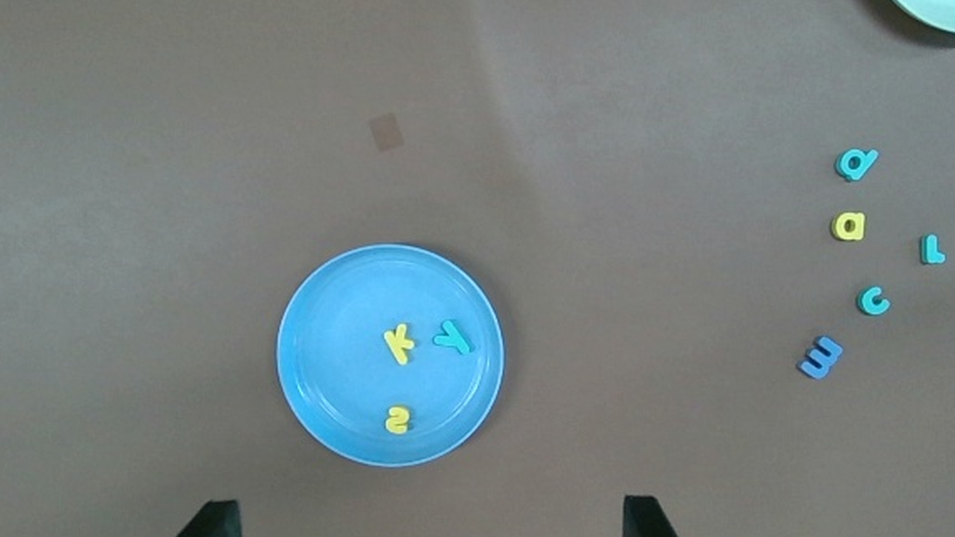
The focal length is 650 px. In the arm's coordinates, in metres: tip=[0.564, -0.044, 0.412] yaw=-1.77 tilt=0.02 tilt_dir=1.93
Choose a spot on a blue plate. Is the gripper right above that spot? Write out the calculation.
Blue plate: pixel (343, 376)
Spot straight below the gripper: (471, 293)
Offset right in the picture ≈ -0.119 m
Offset up in the picture ≈ -0.075 m
Picture right, in the arm's axes = (cos(yaw), sin(yaw)) = (cos(-1.77), sin(-1.77)) = (-0.198, -0.980)
Picture up, in the arm's axes = (-sin(yaw), cos(yaw)) = (0.980, -0.198)
Move = offset right × picture right + offset up × picture up = -0.119 × (-0.198, -0.980) + (-0.075) × (0.980, -0.198) = (-0.050, 0.131) m
Target = tip + move = (0.564, -0.044) + (-0.050, 0.131) = (0.514, 0.087) m
Distance to move = √((-0.050)² + 0.131²) = 0.140 m
Lined up (within 0.02 m)? 0.140 ≥ 0.02, so no
